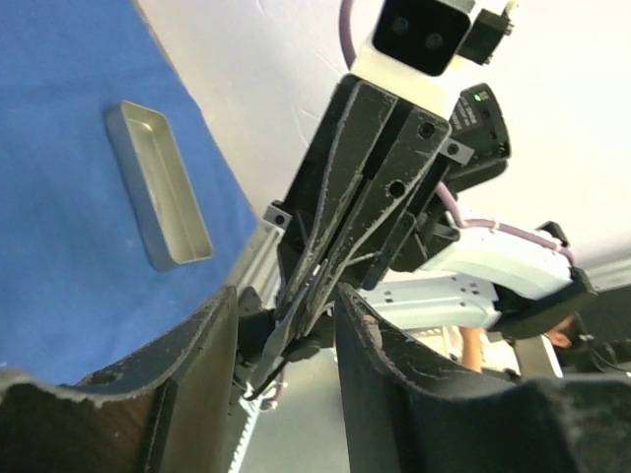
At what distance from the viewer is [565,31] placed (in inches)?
24.06

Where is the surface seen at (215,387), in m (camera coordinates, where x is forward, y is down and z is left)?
(0.096, 0.035, 0.023)

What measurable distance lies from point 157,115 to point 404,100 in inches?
16.23

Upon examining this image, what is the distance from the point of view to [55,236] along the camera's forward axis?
0.357 metres

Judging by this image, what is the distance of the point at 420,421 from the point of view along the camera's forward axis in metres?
0.051

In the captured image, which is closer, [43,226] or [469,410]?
[469,410]

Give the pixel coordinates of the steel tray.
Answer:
(156, 182)

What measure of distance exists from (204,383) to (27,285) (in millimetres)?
312

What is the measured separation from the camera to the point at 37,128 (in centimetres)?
37.9

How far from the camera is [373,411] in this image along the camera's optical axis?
0.076 meters

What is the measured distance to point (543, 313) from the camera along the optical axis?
47.8cm

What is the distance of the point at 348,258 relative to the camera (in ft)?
0.625

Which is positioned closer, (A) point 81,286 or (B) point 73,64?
(A) point 81,286

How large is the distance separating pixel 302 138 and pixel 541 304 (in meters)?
0.455

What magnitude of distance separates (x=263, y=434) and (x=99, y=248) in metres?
0.319

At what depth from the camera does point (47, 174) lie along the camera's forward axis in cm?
37.2

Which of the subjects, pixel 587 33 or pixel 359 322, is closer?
pixel 359 322

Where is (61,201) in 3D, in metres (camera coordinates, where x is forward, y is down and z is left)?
(0.376, -0.032, 0.234)
